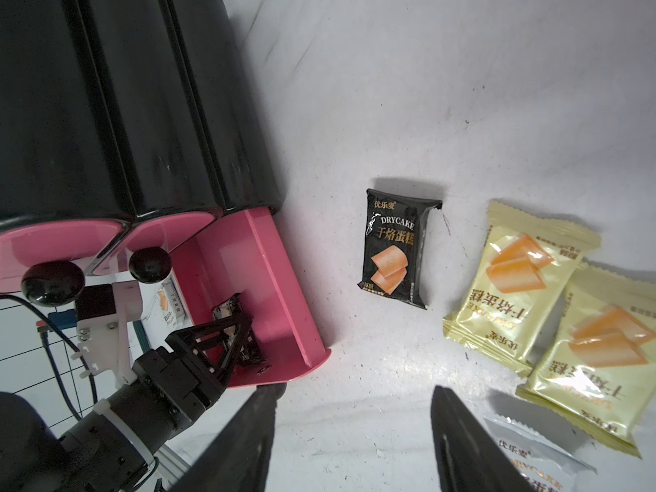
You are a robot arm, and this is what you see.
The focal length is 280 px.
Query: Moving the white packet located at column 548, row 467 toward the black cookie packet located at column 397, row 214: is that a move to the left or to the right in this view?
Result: Left
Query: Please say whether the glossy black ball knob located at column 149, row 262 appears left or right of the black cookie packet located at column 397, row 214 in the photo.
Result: Left
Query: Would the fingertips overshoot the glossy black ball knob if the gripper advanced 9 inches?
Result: Yep
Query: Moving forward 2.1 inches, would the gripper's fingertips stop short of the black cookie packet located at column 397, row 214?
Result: Yep
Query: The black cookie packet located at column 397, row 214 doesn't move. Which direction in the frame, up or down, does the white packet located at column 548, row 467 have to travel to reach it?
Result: Up
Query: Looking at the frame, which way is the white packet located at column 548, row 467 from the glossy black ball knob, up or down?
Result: Down
